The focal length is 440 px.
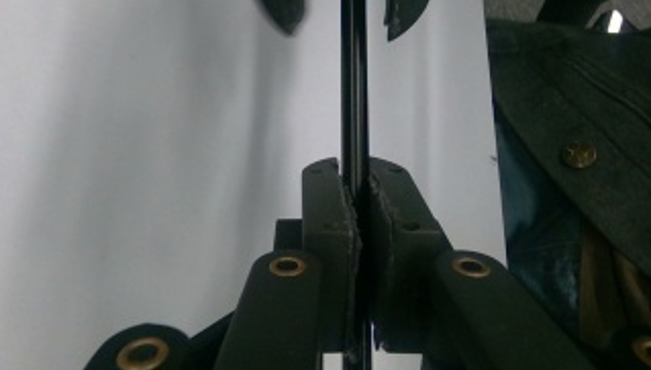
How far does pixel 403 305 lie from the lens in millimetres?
82

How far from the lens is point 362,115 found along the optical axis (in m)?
0.103

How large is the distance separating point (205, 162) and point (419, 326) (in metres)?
0.117

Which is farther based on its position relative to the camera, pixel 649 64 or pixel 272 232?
pixel 649 64

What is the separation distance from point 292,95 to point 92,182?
0.086 metres

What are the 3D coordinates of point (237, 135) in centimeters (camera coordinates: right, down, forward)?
(-3.6, -2.0, 17.7)

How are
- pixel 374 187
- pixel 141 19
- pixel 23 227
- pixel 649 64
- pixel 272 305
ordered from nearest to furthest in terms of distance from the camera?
pixel 272 305, pixel 374 187, pixel 23 227, pixel 141 19, pixel 649 64

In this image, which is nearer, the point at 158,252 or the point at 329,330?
the point at 329,330

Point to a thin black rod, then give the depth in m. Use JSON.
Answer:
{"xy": [354, 54], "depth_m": 0.100}

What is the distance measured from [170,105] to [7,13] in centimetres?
8.7

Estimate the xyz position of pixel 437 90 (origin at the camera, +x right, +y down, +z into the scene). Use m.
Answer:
(0.047, -0.040, 0.188)

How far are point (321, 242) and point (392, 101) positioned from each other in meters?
0.119

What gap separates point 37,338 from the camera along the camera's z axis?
0.153 meters

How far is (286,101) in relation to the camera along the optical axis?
0.183 metres

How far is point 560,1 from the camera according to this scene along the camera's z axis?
43.1cm

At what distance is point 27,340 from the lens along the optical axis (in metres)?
0.153

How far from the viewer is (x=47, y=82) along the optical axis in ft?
0.586

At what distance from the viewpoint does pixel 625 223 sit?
0.238 meters
